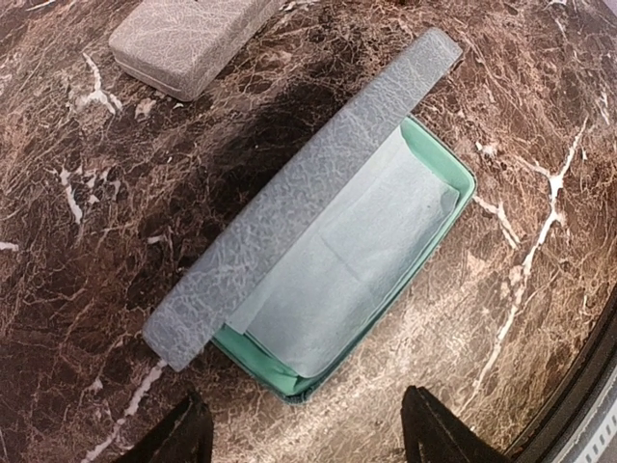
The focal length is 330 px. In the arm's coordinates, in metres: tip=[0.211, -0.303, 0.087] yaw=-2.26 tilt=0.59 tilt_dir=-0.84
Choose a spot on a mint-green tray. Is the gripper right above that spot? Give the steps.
Mint-green tray: at (277, 376)
Where the gripper would land: (294, 362)
Error right in the image ≈ -0.009 m
Error up in the image ≈ -0.008 m
Image right, in the arm's axes = (cos(yaw), sin(yaw)) = (cos(-2.26), sin(-2.26)) = (-0.636, -0.772)
Image up, in the arm's axes = (-sin(yaw), cos(yaw)) = (0.772, -0.636)
Move = error right × image right + error up × image up = -0.009 × (-0.636, -0.772) + (-0.008) × (0.772, -0.636) = (0.000, 0.012) m
Goal = tip + move = (0.211, -0.303) + (0.000, 0.012) = (0.211, -0.291) m
Length of the move = √(0.000² + 0.012²) = 0.012 m
Lined up (within 0.02 m)? 0.012 < 0.02, so yes
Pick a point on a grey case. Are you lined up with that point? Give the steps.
Grey case: at (172, 43)
Where the gripper would land: (294, 362)
Error right in the image ≈ -0.067 m
Error up in the image ≈ 0.164 m
Image right, in the arm's axes = (cos(yaw), sin(yaw)) = (cos(-2.26), sin(-2.26)) = (-0.636, -0.772)
Image up, in the arm's axes = (-sin(yaw), cos(yaw)) = (0.772, -0.636)
Move = error right × image right + error up × image up = -0.067 × (-0.636, -0.772) + 0.164 × (0.772, -0.636) = (0.169, -0.053) m
Goal = tip + move = (0.211, -0.303) + (0.169, -0.053) = (0.380, -0.356) m
Length of the move = √(0.169² + (-0.053)²) = 0.177 m
Lined up (within 0.02 m)? 0.177 ≥ 0.02, so no
